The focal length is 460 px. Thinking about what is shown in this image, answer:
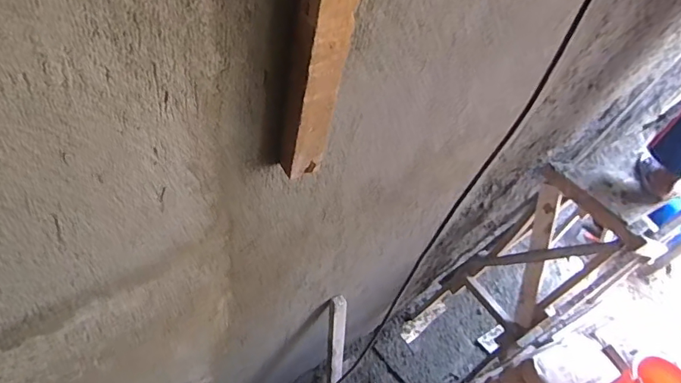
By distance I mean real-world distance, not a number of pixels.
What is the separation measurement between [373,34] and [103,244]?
0.492 metres

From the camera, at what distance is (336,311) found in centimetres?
166.8

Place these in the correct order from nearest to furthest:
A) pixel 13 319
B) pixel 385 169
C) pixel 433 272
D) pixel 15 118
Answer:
pixel 15 118, pixel 13 319, pixel 385 169, pixel 433 272

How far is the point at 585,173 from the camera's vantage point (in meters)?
1.979

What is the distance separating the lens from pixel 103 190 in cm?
55.2

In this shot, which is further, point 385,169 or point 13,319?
point 385,169

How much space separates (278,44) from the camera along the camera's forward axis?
579mm

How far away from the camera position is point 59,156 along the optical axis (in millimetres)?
471

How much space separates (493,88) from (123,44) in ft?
2.859

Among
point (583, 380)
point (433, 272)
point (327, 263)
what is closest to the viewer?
point (327, 263)

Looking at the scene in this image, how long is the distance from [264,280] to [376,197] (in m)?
0.348

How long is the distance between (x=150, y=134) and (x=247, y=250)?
0.447m

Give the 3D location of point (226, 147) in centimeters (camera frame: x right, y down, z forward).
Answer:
(-16.6, -6.3, 65.5)

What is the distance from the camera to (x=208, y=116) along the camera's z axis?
58.2 cm

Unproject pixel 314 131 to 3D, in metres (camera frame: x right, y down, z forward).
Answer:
(-0.042, -0.086, 0.689)

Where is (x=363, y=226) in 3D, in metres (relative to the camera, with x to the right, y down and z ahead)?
(0.054, 0.096, 1.272)

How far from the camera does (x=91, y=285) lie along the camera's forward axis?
673 millimetres

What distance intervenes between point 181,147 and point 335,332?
4.306ft

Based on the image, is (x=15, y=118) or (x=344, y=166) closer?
(x=15, y=118)

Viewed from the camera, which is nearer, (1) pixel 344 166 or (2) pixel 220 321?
(1) pixel 344 166

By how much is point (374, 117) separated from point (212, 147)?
34.9 cm

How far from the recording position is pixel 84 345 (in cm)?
79.7

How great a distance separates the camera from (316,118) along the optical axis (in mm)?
667
